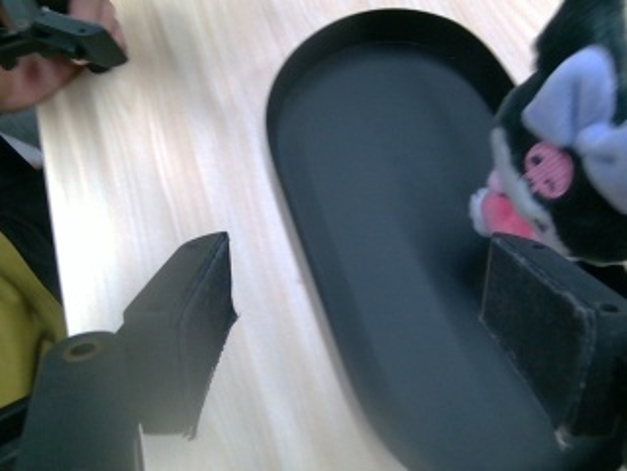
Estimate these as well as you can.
1. How far does the camera sit from the point at [357, 275] (centimetres)? Tell me briefly.
Looks like 26.0 cm.
2. How far does the camera sit from the point at [269, 375] (centimetres)? Tell me briefly.
Looks like 25.0 cm.
3. How far does the camera sit from the point at [410, 348] (centimetres)? Tell me briefly.
Looks like 24.5 cm.
4. How far does the camera sit from the point at [285, 293] (centimetres)? Tell me briefly.
Looks like 26.3 cm.
5. How far does the camera sit from the point at [353, 373] (centimetres)? Tell me briefly.
Looks like 24.4 cm.
6. How far does the camera sit from the point at [118, 175] (centimetres)? Tell me briefly.
Looks like 30.0 cm.
7. What is the Euclidean distance between the point at [357, 275] and the point at [414, 177] (centimetres)? Tell me briefly.
approx 7.4 cm
